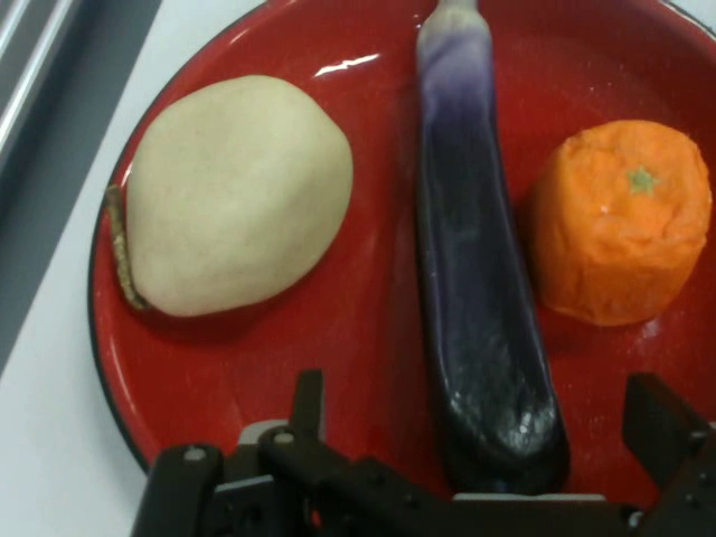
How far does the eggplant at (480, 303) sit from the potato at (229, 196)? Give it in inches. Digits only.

3.4

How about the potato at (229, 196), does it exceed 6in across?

nope

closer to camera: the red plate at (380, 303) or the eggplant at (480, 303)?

eggplant

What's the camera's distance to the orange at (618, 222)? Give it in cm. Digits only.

19.7

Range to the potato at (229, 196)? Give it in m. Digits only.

0.212

